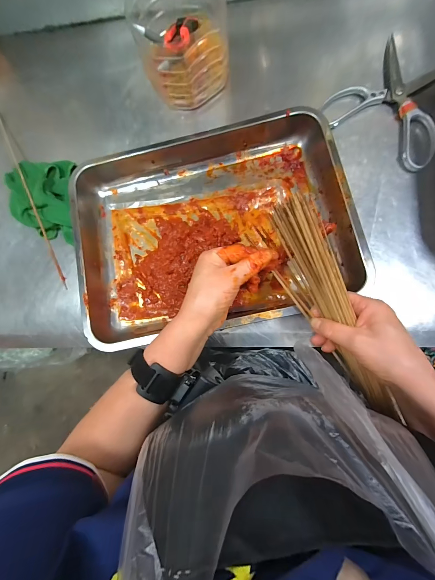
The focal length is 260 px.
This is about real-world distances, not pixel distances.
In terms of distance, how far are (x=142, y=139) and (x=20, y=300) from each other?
34.1 centimetres

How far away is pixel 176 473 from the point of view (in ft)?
0.555

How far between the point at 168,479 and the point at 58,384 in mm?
1252

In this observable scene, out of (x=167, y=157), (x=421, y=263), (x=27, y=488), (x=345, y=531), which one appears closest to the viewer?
(x=345, y=531)

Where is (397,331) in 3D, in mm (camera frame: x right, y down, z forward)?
(174, 40, 252)

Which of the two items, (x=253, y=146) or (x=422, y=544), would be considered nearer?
(x=422, y=544)

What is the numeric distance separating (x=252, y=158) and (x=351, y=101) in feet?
0.581

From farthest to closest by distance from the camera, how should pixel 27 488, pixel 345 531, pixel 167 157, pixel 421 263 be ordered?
pixel 167 157 > pixel 421 263 > pixel 27 488 > pixel 345 531

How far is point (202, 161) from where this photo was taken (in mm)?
431

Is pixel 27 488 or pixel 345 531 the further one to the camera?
pixel 27 488

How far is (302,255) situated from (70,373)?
4.042ft

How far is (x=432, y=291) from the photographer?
364mm

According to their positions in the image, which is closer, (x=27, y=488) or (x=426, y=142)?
(x=27, y=488)

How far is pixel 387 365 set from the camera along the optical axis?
243mm

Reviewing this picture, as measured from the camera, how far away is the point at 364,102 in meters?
0.408

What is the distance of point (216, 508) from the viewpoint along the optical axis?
14.0 centimetres

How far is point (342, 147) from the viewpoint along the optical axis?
404 millimetres

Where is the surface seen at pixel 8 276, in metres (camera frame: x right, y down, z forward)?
(-0.352, -0.023, 0.440)

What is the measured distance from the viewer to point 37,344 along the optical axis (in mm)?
415

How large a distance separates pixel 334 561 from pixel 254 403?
93mm

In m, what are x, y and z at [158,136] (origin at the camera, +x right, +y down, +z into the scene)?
(-0.101, -0.263, 0.449)

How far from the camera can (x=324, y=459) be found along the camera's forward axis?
163 mm

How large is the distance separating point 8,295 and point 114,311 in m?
0.197
